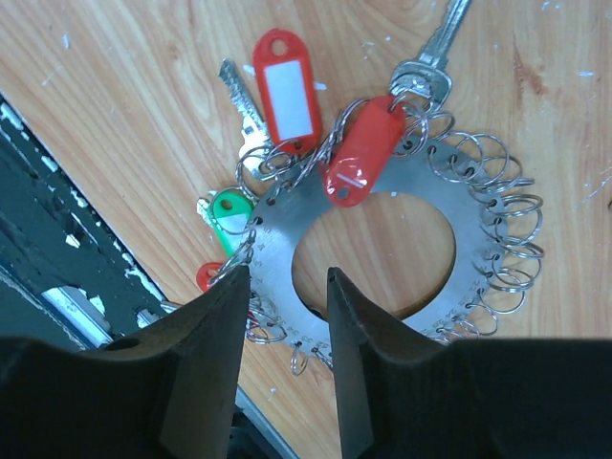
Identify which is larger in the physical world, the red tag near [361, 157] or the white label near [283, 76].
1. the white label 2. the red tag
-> 2. the red tag
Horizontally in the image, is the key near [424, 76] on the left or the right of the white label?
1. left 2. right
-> 2. right
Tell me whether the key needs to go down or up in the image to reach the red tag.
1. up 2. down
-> 2. down
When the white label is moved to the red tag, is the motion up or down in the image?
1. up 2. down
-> 2. down
